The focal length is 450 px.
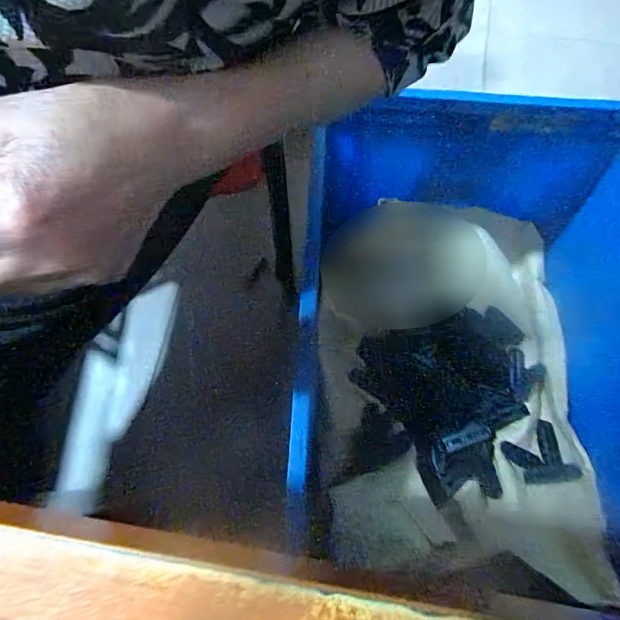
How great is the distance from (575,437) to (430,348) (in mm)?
232

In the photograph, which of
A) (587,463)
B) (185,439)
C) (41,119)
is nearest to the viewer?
(41,119)

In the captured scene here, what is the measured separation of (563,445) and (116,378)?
685 mm

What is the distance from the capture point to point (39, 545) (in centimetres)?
10.2

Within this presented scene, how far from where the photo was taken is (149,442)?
2.278 feet

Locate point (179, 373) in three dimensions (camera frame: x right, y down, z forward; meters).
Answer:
(-0.214, 0.105, 0.733)

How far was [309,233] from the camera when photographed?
65.4 cm

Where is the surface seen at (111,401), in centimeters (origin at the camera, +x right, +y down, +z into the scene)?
(-31.6, 14.6, 71.0)

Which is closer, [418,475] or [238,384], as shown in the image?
[418,475]

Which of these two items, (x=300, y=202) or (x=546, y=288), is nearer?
(x=300, y=202)

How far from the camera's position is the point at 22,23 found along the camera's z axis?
16.9 centimetres

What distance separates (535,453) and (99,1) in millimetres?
707

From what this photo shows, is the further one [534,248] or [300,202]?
[534,248]

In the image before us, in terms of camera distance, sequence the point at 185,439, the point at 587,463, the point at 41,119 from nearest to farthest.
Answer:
1. the point at 41,119
2. the point at 587,463
3. the point at 185,439

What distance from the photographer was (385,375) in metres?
0.684

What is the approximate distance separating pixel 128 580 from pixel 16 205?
5.58 inches

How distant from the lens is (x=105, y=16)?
170mm

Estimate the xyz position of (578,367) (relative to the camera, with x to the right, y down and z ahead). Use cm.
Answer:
(40.1, 8.7, 66.8)

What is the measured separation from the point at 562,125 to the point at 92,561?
66.6cm

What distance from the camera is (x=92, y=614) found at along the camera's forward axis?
99mm

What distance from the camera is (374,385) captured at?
2.223 ft

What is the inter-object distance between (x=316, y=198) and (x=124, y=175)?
46.2 centimetres

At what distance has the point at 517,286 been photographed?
0.733 meters
